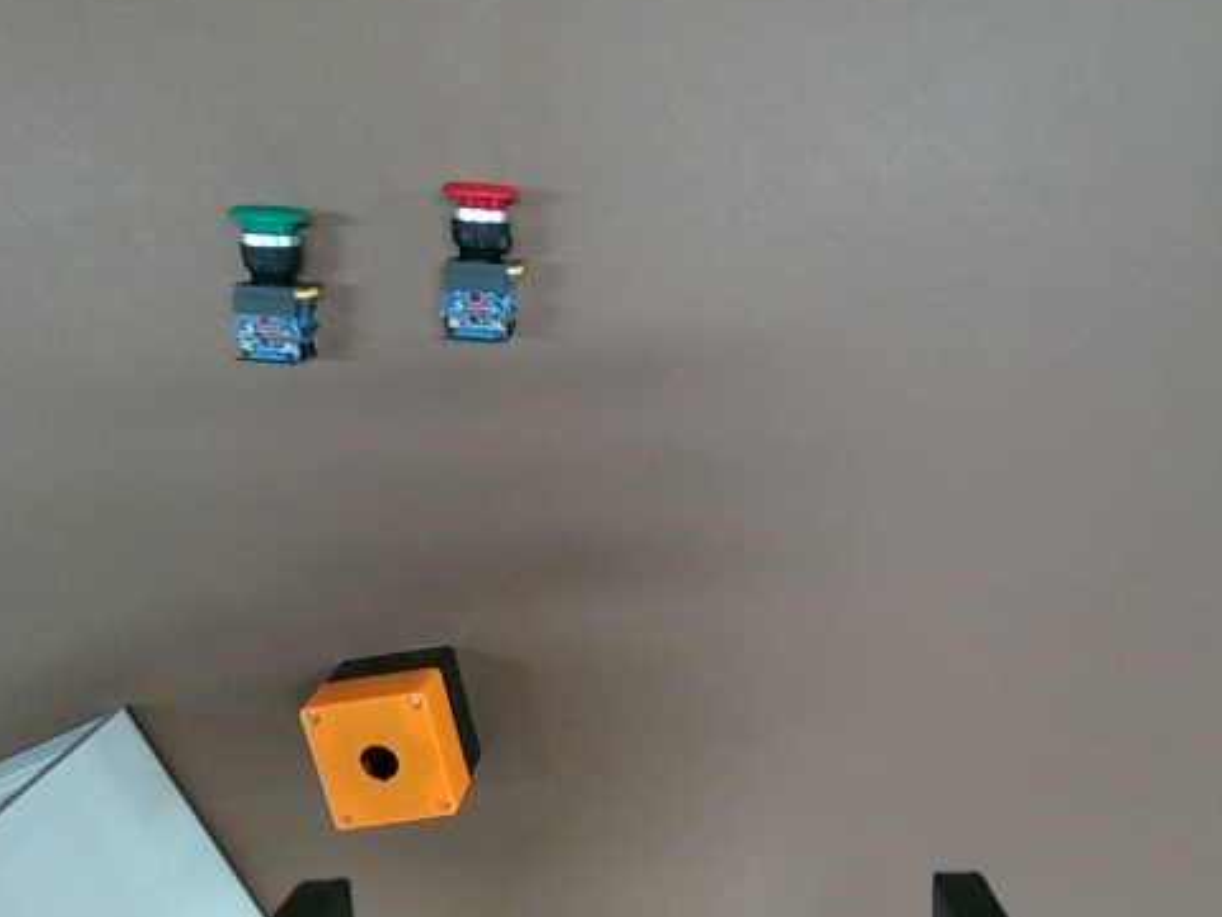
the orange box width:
3.5 inches
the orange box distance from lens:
21.2 inches
